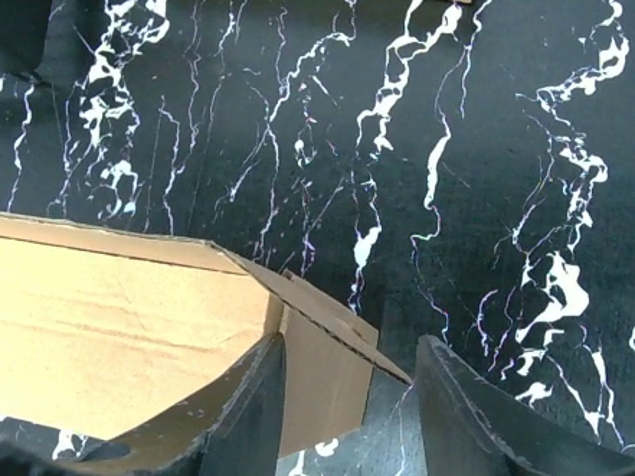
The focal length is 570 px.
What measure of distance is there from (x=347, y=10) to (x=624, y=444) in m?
0.33

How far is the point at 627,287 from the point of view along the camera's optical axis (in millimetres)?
317

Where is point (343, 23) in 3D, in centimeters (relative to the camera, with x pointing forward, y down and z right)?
(39.9, -14.8, 1.9)

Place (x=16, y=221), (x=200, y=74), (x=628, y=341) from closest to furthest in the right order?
1. (x=16, y=221)
2. (x=628, y=341)
3. (x=200, y=74)

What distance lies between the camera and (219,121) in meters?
0.41

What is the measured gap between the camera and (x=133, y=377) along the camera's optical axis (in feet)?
0.60

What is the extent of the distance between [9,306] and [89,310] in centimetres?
3.3

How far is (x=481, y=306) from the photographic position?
33.7 centimetres

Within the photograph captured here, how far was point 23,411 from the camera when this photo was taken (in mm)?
192

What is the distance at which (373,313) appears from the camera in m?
0.35

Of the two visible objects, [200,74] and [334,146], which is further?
[200,74]

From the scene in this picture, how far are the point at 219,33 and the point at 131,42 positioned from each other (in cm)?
7.1

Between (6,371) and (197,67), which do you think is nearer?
(6,371)

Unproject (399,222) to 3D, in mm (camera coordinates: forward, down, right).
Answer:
(361, -9, 53)

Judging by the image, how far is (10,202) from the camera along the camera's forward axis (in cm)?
44.3

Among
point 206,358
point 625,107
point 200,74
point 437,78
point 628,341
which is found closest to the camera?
point 206,358

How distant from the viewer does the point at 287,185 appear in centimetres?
38.6

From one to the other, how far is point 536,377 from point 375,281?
0.371ft

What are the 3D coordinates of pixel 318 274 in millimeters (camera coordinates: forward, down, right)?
(368, 24, 1)

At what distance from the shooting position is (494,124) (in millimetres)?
357

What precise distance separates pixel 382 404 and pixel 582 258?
0.15m

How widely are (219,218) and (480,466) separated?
0.34 metres
